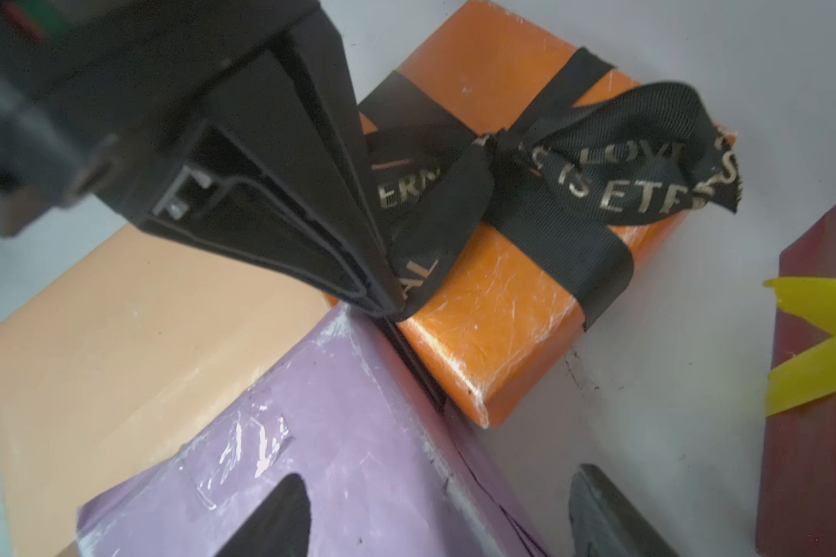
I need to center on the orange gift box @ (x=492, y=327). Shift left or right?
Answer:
right
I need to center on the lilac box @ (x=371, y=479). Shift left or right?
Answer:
left
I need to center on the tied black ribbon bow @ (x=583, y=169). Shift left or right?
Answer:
right
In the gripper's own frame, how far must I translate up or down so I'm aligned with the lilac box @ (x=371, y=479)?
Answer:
down: 35mm
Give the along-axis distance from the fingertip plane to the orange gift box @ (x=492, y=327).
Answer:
around 56mm
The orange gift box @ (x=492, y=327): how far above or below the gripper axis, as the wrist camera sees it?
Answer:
up: 4mm
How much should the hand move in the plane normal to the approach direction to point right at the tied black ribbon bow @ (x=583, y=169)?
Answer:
right: 65mm, up: 52mm
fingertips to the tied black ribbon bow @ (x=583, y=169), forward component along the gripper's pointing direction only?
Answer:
around 82mm
